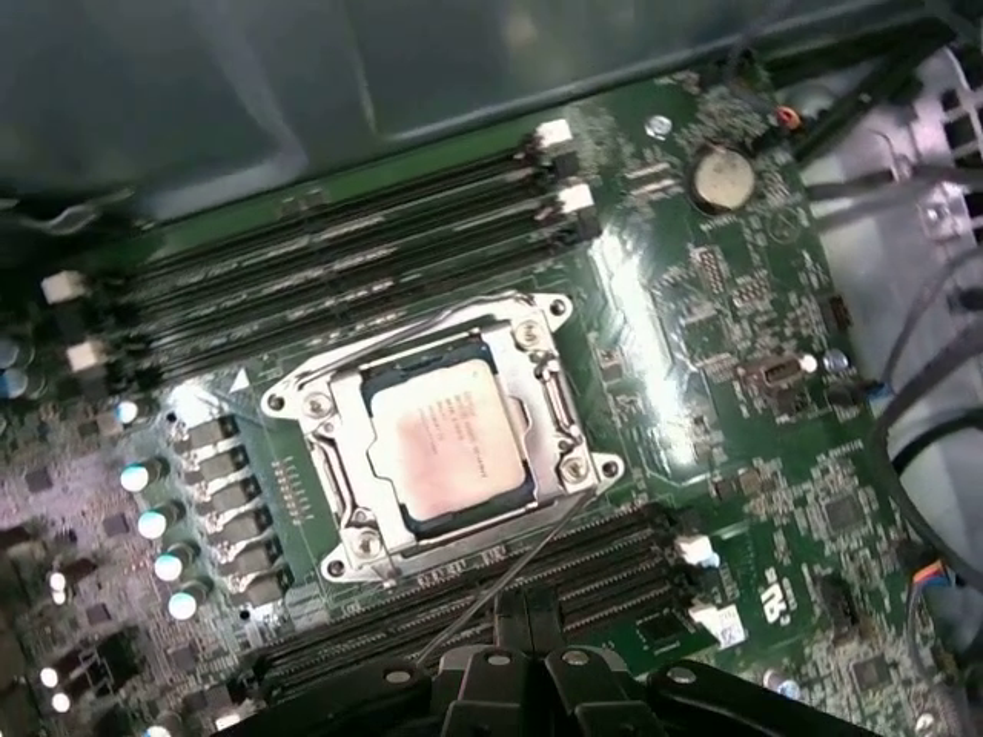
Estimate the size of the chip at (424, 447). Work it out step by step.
True span ≈ 4.5 cm
Opposite edges: (373, 465), (510, 419)
Span in pixels = √((510 − 373)² + (465 − 419)²) = 145 px
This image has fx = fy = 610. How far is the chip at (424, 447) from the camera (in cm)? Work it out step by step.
Depth = focal length × true span / span in pixels = 610 × 4.5 / 145 = 18.9 cm
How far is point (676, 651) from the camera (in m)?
0.199
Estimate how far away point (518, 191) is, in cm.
19.4
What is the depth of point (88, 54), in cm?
10.7
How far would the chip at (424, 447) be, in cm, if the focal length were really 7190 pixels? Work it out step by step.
Depth = focal length × true span / span in pixels = 7190 × 4.5 / 145 = 223.1 cm
